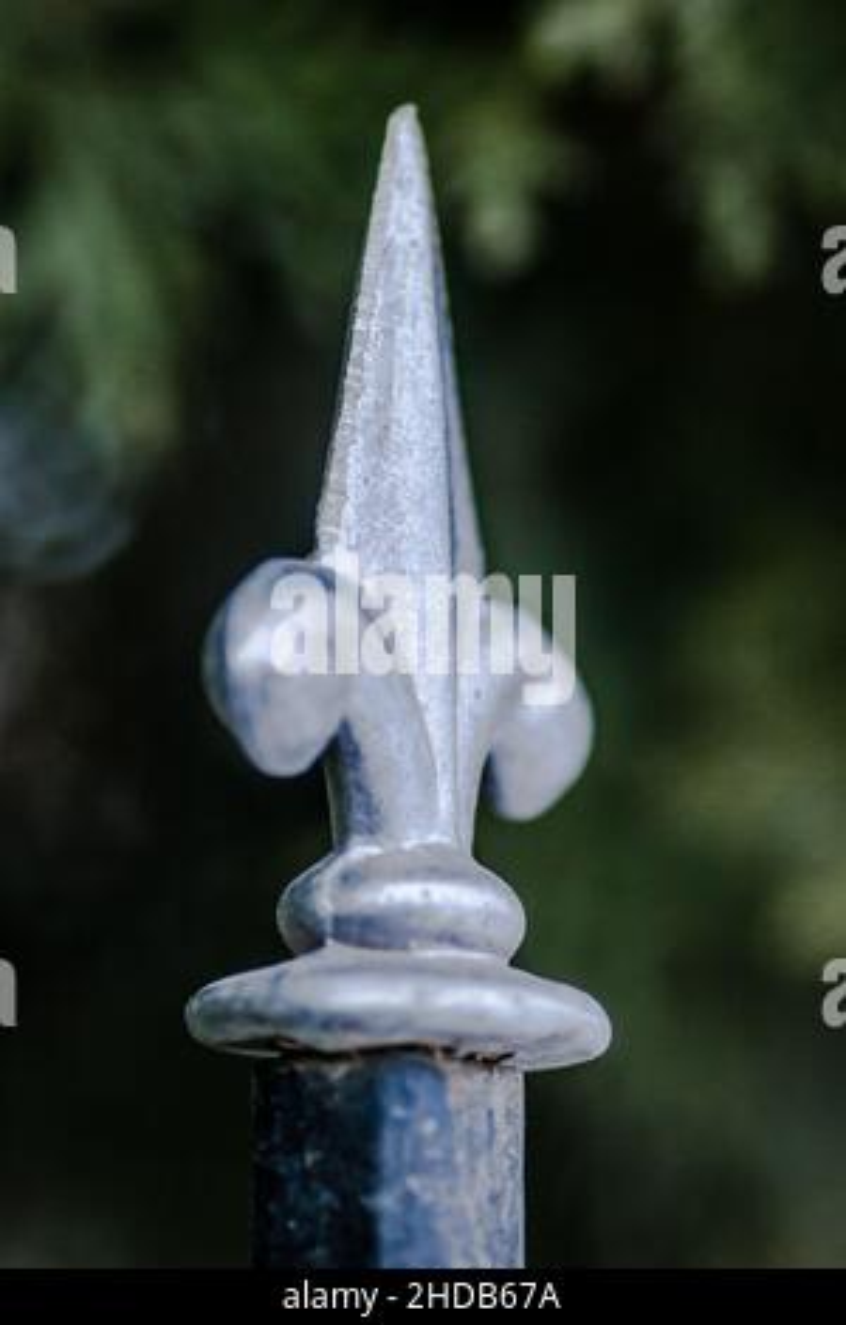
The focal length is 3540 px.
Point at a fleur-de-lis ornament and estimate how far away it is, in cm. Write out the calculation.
Location: (393, 725)
Endpoints: (393, 116), (401, 1038)
Span in the image = sqrt((401 - 393)**2 + (1038 - 116)**2) = 922 px
Real span ~ 12.0 cm
Distance from the camera = focal length * real span / span in the image = 3540 * 12.0 / 922 = 46.1 cm
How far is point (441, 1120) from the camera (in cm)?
45.2
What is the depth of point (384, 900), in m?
0.45
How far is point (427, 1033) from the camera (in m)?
0.44
